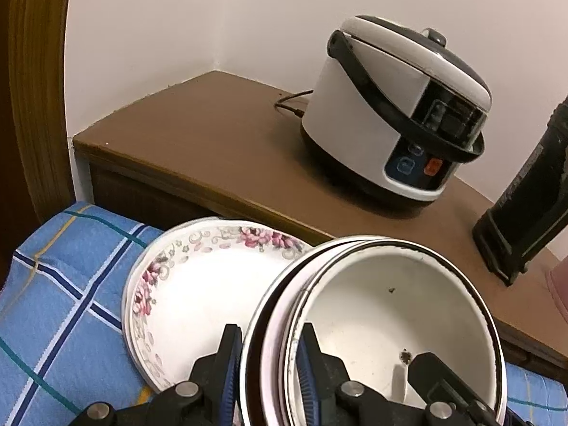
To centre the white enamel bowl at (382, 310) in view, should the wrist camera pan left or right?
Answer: right
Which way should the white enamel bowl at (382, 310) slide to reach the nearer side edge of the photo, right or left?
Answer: right
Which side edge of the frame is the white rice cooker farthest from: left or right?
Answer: left
